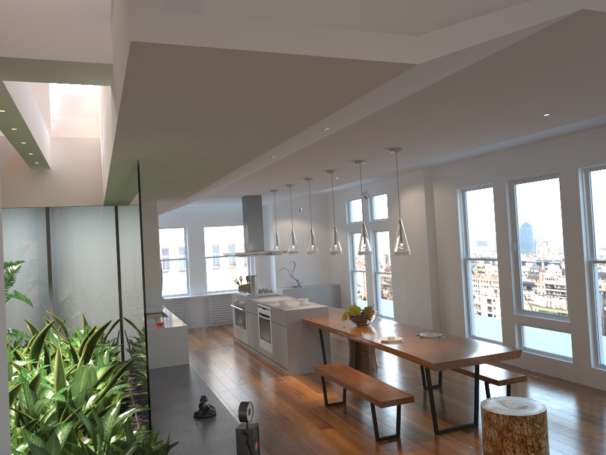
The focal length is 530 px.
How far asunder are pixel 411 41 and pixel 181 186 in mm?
3399

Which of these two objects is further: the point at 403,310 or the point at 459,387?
the point at 403,310

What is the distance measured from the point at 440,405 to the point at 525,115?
3017 millimetres

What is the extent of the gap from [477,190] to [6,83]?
19.6 ft

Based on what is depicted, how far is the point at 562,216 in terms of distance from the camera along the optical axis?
19.7ft

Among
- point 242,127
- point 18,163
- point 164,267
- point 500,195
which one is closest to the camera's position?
point 242,127

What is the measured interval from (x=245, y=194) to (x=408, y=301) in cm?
319

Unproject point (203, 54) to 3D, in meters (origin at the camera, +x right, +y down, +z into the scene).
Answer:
(-0.28, -0.49, 1.51)

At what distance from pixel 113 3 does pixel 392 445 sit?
382cm

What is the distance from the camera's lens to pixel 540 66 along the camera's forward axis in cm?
265

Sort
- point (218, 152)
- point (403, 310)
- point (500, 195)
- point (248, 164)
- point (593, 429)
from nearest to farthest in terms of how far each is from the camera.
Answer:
point (218, 152) < point (248, 164) < point (593, 429) < point (500, 195) < point (403, 310)

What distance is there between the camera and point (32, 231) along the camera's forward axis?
6210mm

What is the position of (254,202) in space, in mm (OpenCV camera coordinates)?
(-817, -428, 9047)

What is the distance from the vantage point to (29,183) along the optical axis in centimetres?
614

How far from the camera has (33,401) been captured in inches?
125

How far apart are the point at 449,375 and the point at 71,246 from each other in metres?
4.79

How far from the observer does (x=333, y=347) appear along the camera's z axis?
842 cm

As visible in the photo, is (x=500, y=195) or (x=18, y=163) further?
(x=500, y=195)

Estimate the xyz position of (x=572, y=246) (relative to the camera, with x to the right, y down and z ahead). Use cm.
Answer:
(294, 20, 583)

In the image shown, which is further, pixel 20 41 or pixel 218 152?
pixel 218 152

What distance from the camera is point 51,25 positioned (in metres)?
2.34

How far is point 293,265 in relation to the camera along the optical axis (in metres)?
11.5

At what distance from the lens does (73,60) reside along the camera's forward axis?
237cm
